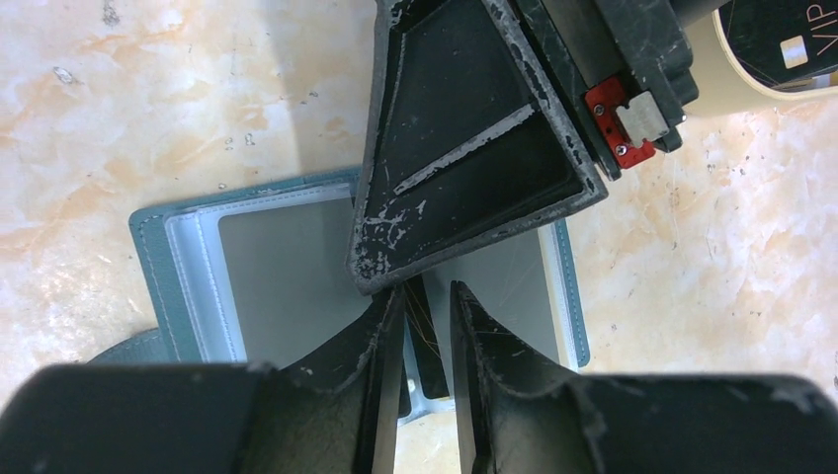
Operator: My fingers vs the teal card holder seen at (277, 277): how far apart, left to right?
Robot: Left by 5.1 centimeters.
Operator: The tan tray seen at (721, 89) within 20 centimeters of the fingers' ends?
Robot: Yep.
